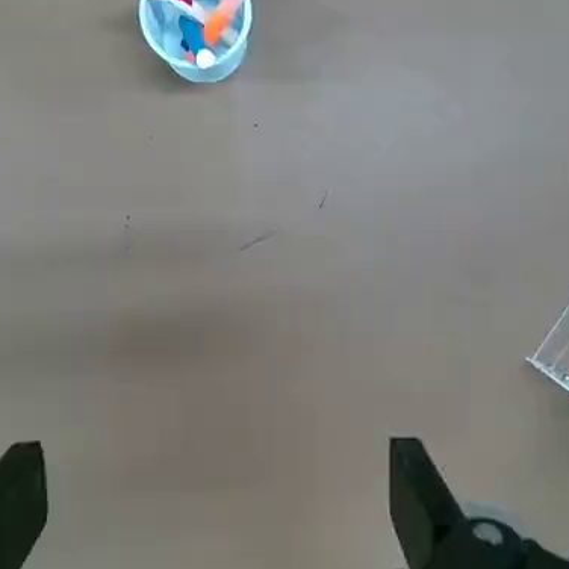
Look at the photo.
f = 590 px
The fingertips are 431 mm off the work surface.
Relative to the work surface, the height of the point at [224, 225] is 0 mm.
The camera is 579 mm above the work surface.
